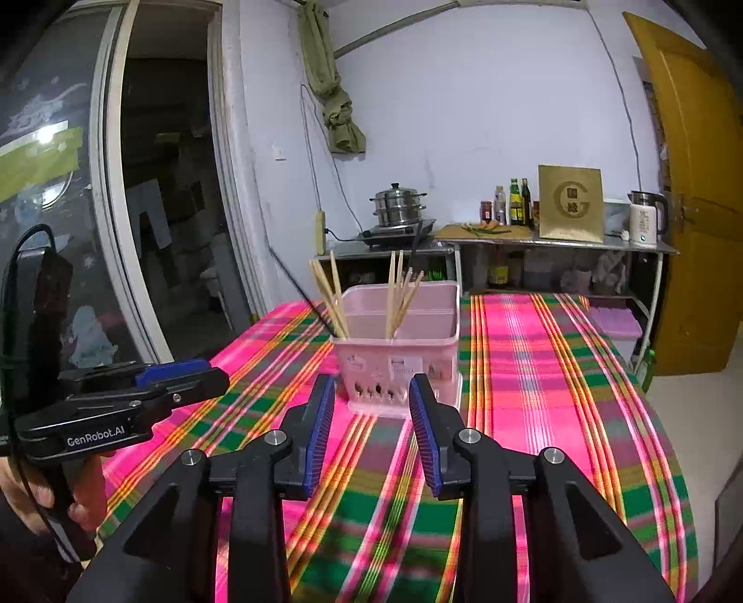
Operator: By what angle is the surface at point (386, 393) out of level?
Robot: 88 deg
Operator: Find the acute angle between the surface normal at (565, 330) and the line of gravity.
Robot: 0 deg
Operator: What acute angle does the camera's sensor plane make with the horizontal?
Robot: 69 deg
